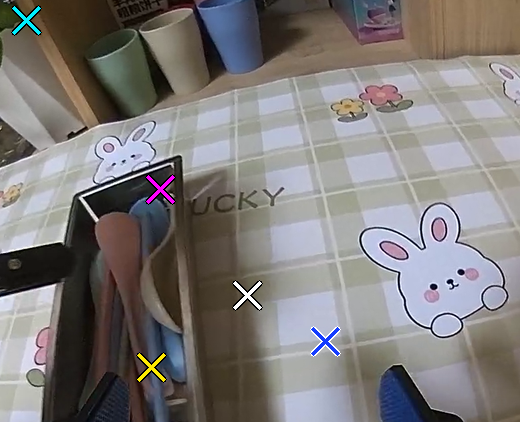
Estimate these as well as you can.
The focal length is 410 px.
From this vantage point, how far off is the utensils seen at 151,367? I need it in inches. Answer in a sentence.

In this image, the depth of the utensils seen at 151,367 is roughly 8.8 in.

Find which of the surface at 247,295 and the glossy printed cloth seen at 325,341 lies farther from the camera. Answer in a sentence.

Comparing the glossy printed cloth seen at 325,341 and the surface at 247,295, the more distant object is the surface at 247,295.

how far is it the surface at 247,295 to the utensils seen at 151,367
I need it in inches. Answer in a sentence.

Going straight from the surface at 247,295 to the utensils seen at 151,367 covers 3.0 in.

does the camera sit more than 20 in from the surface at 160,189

No

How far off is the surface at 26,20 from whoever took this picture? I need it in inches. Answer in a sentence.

From the lens, the surface at 26,20 is about 14.3 in away.

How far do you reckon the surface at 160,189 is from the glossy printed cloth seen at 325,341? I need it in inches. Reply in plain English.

Straight-line distance, the surface at 160,189 to the glossy printed cloth seen at 325,341: 7.0 in.

